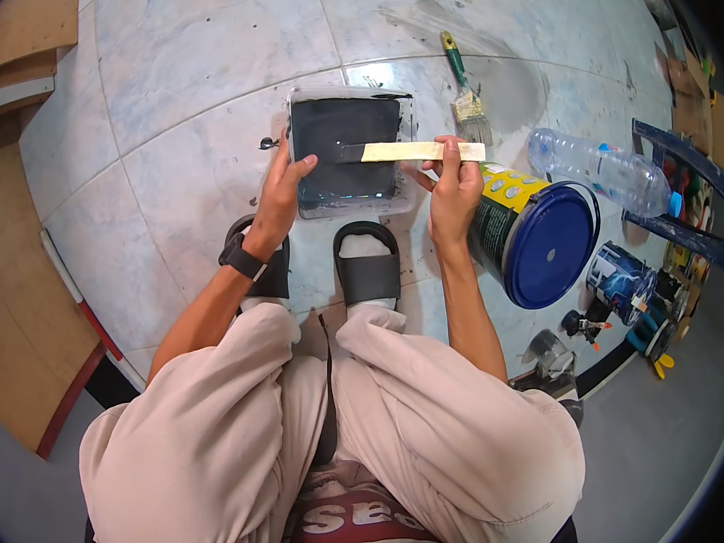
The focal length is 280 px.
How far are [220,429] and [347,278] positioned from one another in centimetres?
33.6

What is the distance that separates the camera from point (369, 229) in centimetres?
45.3

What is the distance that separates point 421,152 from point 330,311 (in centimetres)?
33.3

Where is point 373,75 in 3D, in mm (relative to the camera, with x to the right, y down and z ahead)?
(24, -291, 344)

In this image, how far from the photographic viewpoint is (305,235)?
1.470 ft

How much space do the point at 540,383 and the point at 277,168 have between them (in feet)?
3.237

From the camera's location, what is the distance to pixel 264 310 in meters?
0.308

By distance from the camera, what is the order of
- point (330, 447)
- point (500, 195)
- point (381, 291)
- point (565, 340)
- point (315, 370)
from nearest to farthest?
point (330, 447), point (500, 195), point (315, 370), point (381, 291), point (565, 340)

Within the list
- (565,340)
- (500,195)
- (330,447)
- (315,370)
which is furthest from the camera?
(565,340)

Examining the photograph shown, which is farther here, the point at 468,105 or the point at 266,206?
the point at 468,105

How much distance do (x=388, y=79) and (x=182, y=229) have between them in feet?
1.353

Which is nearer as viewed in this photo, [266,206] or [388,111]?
[266,206]

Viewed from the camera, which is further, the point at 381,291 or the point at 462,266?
the point at 381,291

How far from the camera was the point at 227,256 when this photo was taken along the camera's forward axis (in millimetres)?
306

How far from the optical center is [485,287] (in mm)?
597

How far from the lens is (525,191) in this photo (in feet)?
1.016

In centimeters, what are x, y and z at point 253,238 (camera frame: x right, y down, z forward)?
(-12.8, -3.9, 31.3)

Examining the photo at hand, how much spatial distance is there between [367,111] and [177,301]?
47.9 centimetres

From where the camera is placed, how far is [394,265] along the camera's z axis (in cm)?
46.6

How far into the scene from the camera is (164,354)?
0.904 feet

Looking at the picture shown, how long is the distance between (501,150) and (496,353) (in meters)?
0.346

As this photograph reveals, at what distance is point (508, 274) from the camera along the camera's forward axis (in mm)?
316

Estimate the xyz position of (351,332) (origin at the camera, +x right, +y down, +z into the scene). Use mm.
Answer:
(-16, 94, 426)
